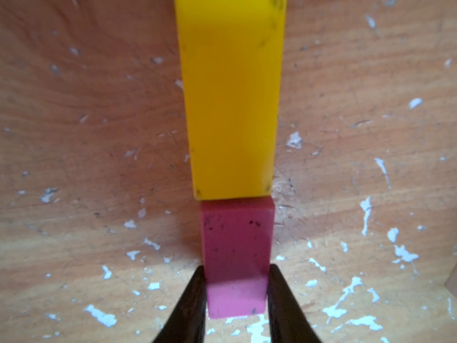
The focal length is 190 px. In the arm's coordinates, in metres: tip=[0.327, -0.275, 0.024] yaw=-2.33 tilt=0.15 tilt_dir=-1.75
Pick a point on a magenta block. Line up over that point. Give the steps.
Magenta block: at (236, 255)
Going straight down, the gripper lands at: (237, 274)
Error right in the image ≈ -0.001 m
Error up in the image ≈ 0.021 m
Image right, in the arm's axes = (cos(yaw), sin(yaw)) = (cos(-2.33), sin(-2.33)) = (-0.688, -0.725)
Image up, in the arm's axes = (-sin(yaw), cos(yaw)) = (0.725, -0.688)
Move = error right × image right + error up × image up = -0.001 × (-0.688, -0.725) + 0.021 × (0.725, -0.688) = (0.016, -0.014) m
New position = tip + move = (0.327, -0.275) + (0.016, -0.014) = (0.343, -0.289) m
Length of the move = √(0.016² + (-0.014)²) = 0.021 m
Lined up before moving (within 0.02 m)? 0.021 ≥ 0.02, so no
